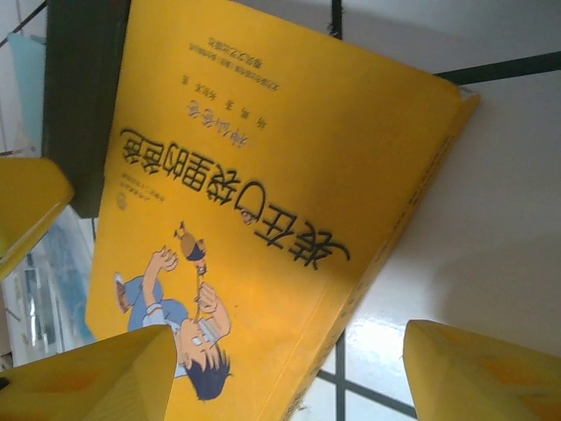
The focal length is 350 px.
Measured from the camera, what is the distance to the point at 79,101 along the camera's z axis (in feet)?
0.59

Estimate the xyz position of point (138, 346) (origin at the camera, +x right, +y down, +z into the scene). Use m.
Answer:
(-0.032, 0.030, 0.077)

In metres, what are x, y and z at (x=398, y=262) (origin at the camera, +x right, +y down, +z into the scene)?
(0.036, 0.015, 0.105)

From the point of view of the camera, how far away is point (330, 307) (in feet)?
0.36

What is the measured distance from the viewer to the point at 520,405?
5.4cm

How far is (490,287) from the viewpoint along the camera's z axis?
8.9 cm

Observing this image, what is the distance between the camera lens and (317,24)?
0.11 metres

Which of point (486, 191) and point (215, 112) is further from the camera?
point (215, 112)

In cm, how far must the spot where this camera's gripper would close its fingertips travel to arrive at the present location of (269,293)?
3.3

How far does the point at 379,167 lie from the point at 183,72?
0.291ft

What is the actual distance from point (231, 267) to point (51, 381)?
7.4 cm

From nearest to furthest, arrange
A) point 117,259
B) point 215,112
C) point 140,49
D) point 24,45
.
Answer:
point 215,112 < point 140,49 < point 117,259 < point 24,45

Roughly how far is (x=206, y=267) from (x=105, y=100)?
3.96 inches

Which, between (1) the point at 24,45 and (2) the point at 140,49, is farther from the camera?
(1) the point at 24,45

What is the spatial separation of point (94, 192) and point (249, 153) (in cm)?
11.6

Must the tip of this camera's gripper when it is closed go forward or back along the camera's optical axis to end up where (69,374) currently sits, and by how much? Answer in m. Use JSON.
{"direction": "back", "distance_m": 0.023}

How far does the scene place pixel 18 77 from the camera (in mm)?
265

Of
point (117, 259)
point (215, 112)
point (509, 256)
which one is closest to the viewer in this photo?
point (509, 256)

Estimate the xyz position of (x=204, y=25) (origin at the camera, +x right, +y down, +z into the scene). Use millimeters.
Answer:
(-28, -69, 126)

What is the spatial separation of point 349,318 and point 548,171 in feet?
0.23

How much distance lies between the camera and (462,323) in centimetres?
9.5

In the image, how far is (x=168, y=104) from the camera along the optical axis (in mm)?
144

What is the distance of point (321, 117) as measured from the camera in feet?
0.34

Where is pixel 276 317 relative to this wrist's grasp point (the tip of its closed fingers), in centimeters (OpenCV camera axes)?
(-0.3, 0.3, 3.2)

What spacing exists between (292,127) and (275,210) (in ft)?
0.09

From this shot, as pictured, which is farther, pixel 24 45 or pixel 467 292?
pixel 24 45

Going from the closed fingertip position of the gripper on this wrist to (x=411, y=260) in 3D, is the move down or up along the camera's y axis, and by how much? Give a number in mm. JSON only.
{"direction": "up", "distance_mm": 21}
